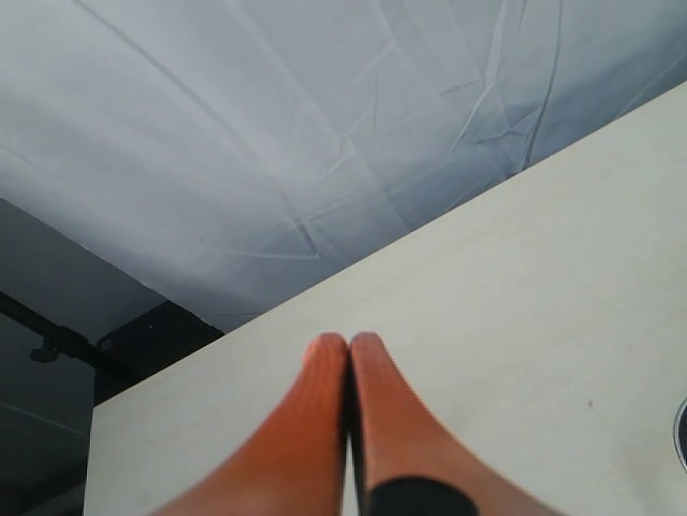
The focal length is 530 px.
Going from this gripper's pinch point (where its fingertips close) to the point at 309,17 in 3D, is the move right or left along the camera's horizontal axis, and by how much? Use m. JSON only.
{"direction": "left", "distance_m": 0.030}

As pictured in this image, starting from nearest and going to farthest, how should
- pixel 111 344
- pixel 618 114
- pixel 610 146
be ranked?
pixel 610 146
pixel 618 114
pixel 111 344

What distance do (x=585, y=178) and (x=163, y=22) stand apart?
0.41 m

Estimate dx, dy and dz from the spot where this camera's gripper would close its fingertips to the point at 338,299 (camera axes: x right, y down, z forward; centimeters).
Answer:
(-0.6, 3.9, 45.6)

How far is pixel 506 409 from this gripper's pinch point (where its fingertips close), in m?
0.35

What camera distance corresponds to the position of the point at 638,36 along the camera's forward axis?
0.57 meters

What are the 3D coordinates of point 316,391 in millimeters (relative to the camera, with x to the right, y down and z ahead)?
(-4, 27, 89)

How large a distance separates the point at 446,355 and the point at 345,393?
1.324 feet

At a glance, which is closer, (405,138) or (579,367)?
(579,367)

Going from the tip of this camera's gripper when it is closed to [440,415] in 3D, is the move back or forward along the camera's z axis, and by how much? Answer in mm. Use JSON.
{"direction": "forward", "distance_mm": 328}

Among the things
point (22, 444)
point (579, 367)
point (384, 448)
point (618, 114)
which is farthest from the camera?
point (22, 444)

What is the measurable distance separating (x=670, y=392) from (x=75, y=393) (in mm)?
1250

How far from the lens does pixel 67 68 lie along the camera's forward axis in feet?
1.45

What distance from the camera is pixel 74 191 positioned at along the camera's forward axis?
1.731 feet

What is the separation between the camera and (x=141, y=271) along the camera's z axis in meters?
0.63

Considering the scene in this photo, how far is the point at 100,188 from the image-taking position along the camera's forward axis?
1.749 ft

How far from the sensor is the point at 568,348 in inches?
17.08

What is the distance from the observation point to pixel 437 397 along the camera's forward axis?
45.9 centimetres

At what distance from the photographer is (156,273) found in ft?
2.09

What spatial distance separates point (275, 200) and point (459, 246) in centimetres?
21.3

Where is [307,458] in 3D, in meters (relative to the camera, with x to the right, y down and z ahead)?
(-0.005, 0.030, 0.070)

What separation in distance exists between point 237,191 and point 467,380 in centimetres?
30.8

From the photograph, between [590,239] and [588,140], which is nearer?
[590,239]

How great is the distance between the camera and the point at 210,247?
631 mm

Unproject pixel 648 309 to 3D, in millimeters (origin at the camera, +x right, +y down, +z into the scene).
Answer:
(244, 59, 425)

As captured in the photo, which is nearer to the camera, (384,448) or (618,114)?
(384,448)

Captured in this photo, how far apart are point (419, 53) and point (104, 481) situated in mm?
552
